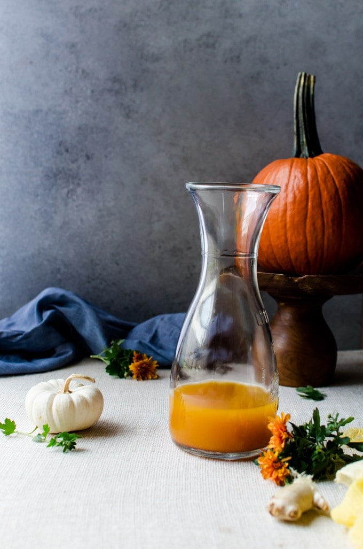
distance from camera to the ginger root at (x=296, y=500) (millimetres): 771
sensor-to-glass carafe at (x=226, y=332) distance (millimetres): 869
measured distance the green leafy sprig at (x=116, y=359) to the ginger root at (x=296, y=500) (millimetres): 443
